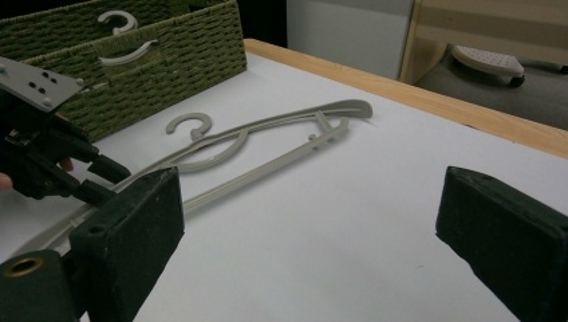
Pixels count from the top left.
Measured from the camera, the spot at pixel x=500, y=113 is 42 cm away.
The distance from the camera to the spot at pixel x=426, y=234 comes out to 26 cm.
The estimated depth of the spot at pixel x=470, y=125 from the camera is 40 cm.
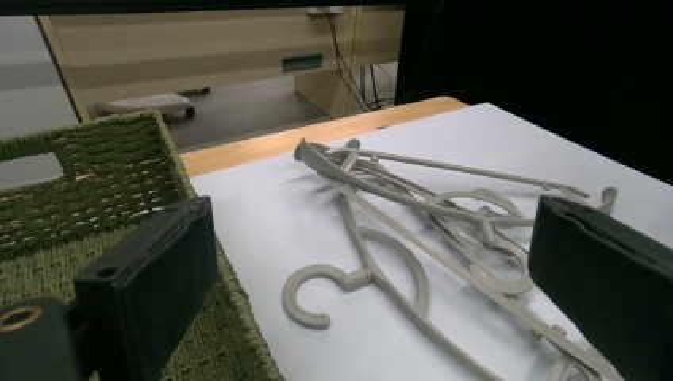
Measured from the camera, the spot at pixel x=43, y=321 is 5 cm away.
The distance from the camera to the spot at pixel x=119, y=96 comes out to 126 cm.
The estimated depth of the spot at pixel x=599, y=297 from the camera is 7 cm.
